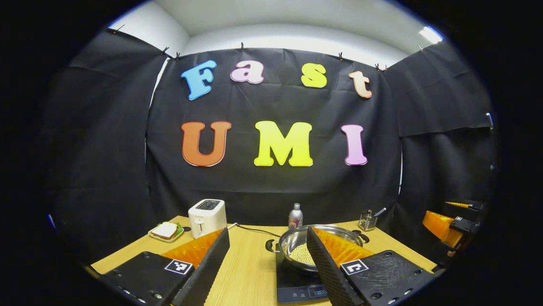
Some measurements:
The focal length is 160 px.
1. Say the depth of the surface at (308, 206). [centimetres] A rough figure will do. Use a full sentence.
The z-distance from the camera to the surface at (308, 206) is 84 centimetres.
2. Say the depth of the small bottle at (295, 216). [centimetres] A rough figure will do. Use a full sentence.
The z-distance from the camera to the small bottle at (295, 216) is 56 centimetres.
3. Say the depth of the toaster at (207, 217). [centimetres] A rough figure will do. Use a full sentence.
The z-distance from the camera to the toaster at (207, 217) is 49 centimetres.
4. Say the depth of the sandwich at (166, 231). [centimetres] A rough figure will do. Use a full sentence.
The z-distance from the camera to the sandwich at (166, 231) is 45 centimetres.
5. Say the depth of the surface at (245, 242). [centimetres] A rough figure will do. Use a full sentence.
The z-distance from the camera to the surface at (245, 242) is 52 centimetres.
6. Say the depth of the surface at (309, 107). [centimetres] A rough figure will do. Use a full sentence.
The z-distance from the camera to the surface at (309, 107) is 91 centimetres.
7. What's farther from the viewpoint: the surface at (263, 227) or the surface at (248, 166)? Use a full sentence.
Of the surface at (263, 227) and the surface at (248, 166), the camera is farther from the surface at (248, 166).
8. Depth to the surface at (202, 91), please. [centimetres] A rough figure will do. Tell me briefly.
The surface at (202, 91) is at a depth of 84 centimetres.
